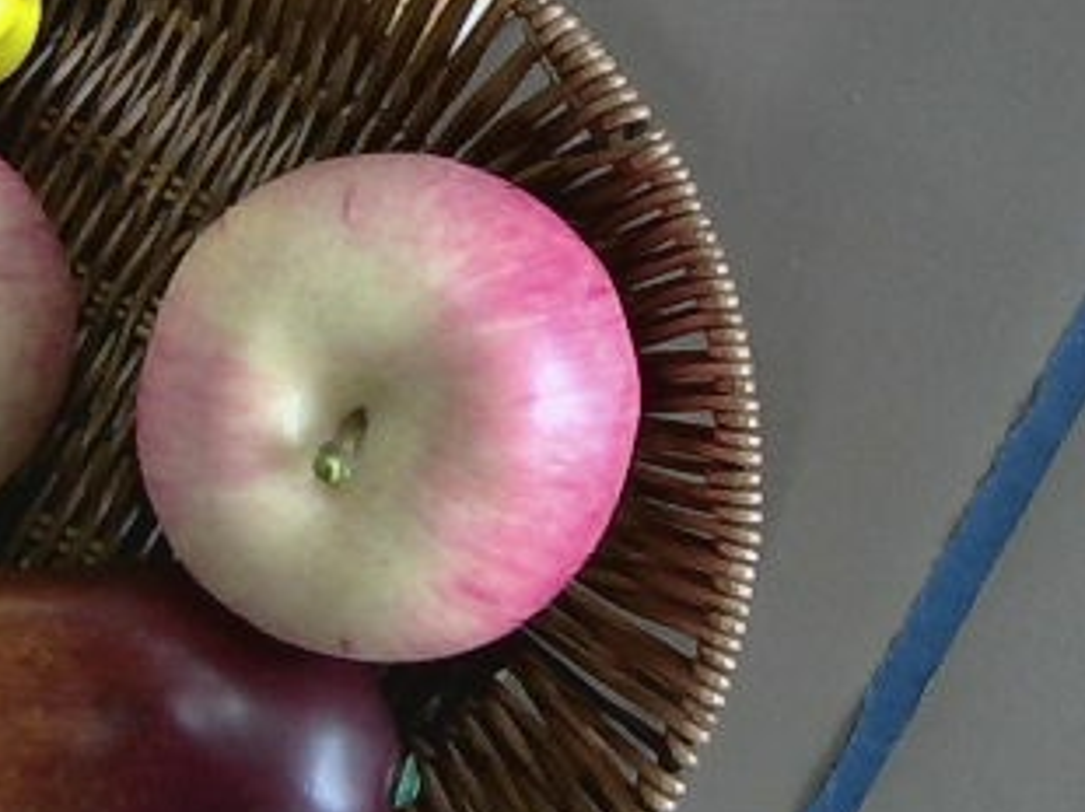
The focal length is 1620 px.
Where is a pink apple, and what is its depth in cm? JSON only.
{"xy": [386, 421], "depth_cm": 24.5}
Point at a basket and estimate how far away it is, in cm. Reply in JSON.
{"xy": [260, 15], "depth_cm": 31.5}
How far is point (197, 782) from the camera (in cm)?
26.1
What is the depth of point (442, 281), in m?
0.240
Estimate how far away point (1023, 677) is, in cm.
31.6
